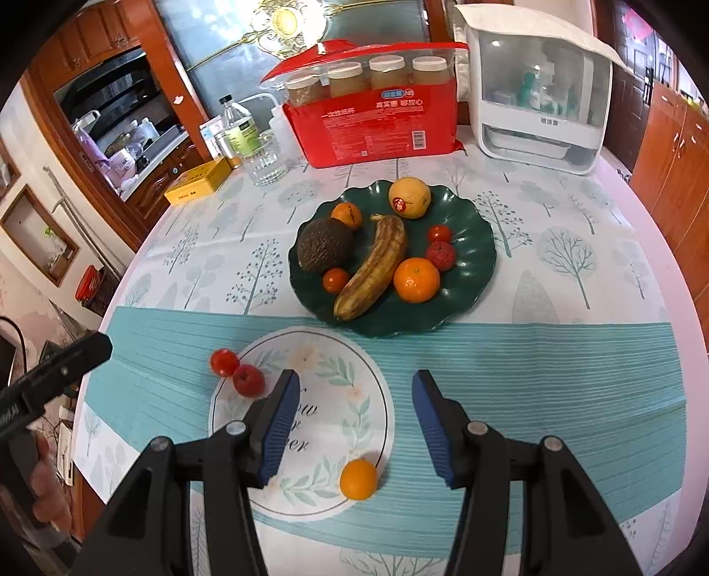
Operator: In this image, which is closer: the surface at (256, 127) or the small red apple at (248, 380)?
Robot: the small red apple at (248, 380)
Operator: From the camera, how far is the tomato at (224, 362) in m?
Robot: approximately 0.262 m
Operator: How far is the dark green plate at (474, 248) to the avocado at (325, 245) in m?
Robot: approximately 0.166 m
